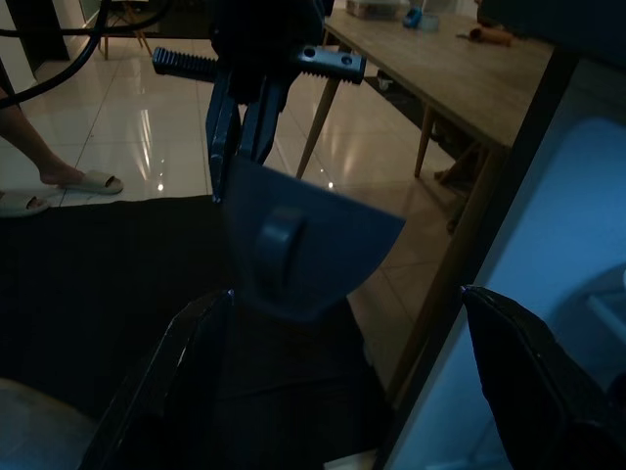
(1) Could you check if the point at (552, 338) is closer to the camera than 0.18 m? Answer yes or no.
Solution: yes
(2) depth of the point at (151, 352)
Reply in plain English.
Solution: Somewhere near 0.079 m.
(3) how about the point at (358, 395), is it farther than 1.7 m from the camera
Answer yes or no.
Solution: no
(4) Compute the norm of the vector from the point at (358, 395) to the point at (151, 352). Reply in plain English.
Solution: Around 0.937 m.
